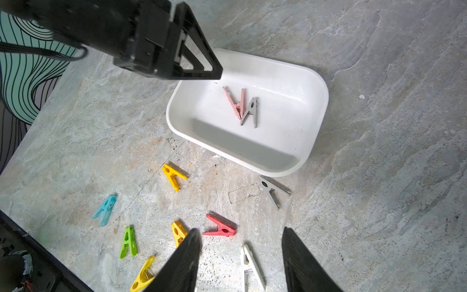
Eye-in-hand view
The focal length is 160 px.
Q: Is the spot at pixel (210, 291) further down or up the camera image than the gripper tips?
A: The spot at pixel (210, 291) is further down in the camera image.
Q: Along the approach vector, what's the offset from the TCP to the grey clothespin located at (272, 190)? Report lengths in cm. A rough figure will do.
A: The grey clothespin located at (272, 190): 15 centimeters.
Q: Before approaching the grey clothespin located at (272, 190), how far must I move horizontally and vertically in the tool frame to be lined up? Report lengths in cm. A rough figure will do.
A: It's 6 centimeters to the right and 9 centimeters down.
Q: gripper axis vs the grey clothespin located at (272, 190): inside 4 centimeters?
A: nope
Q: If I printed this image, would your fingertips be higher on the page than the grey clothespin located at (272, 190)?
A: Nope.
